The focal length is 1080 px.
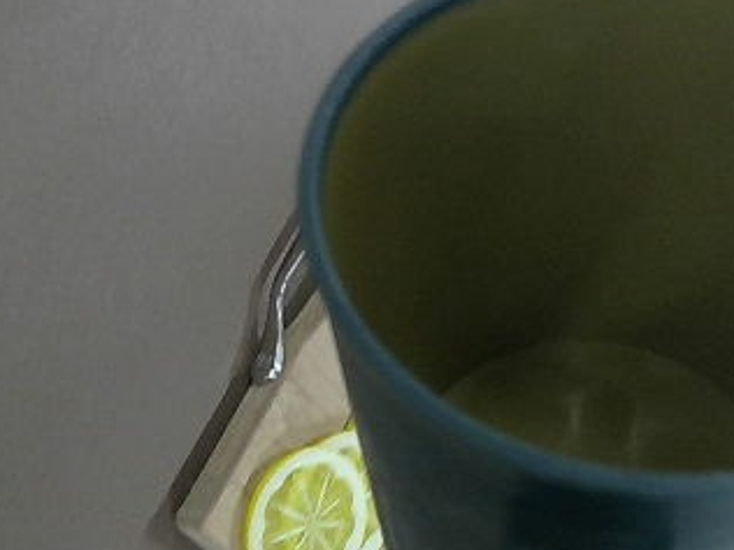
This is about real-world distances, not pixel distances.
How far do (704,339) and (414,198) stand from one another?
0.060m

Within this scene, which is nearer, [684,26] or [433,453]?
[433,453]

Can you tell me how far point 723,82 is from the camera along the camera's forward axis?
0.492 ft

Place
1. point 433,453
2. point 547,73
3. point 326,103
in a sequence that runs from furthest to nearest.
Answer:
point 547,73 > point 326,103 > point 433,453

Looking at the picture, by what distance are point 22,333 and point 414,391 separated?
274 millimetres

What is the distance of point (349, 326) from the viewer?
114 mm

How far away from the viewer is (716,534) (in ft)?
0.337

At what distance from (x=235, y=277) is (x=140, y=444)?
0.073 m

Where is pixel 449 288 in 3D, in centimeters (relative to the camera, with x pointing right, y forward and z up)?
(1.4, 18.0, -0.2)

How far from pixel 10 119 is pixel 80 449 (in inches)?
4.36

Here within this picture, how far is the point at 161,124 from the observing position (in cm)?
39.6

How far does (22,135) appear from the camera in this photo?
13.93 inches

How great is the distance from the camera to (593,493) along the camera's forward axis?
9.8 cm

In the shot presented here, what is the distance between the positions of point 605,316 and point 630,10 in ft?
0.208

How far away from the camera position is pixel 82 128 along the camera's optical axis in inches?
14.60

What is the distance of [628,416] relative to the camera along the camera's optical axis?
0.612ft

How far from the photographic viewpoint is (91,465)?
375 mm

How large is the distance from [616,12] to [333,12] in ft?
1.072

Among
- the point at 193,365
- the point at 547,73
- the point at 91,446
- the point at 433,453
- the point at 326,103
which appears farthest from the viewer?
the point at 193,365

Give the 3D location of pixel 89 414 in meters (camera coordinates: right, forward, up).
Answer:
(-0.093, 0.375, -0.047)

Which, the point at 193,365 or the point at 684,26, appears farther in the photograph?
the point at 193,365

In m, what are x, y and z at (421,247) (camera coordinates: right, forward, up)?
(0.009, 0.169, 0.004)

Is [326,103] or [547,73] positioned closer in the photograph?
[326,103]
